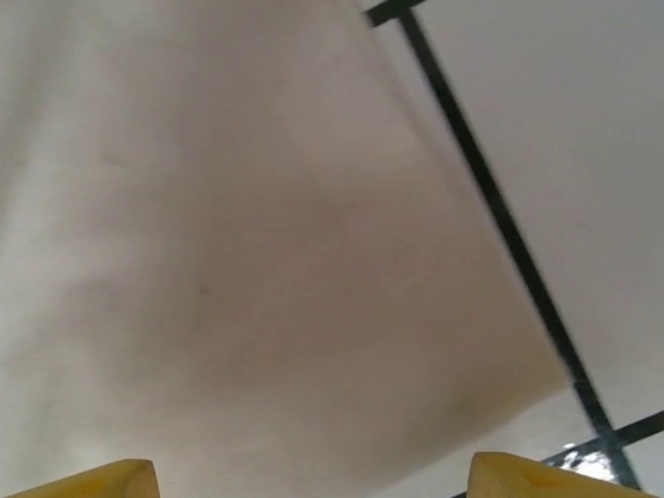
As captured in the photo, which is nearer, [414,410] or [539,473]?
[539,473]

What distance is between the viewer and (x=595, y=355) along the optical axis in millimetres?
116

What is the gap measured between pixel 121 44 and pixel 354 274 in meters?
0.071

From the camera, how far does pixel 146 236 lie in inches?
4.76

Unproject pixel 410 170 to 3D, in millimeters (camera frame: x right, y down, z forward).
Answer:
(16, -16, 117)

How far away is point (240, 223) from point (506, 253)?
56 mm

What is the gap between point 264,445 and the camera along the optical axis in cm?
12.0

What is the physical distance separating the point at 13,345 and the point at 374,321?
0.084 metres

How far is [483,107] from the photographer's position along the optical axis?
116 mm

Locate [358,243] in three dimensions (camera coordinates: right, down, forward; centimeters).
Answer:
(0.5, -0.1, 11.8)

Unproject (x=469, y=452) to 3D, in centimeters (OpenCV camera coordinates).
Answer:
(2.9, 4.4, 11.8)

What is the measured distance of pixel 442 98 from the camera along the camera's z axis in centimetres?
11.6

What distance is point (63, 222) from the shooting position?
0.122m

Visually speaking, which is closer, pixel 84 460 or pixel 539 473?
pixel 539 473

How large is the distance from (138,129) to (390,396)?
8.0cm

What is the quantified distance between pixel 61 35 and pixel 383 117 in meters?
0.073

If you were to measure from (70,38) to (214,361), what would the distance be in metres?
0.078

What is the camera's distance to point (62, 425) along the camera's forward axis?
0.405ft

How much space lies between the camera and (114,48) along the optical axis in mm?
120

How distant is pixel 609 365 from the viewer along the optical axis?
11.6 centimetres
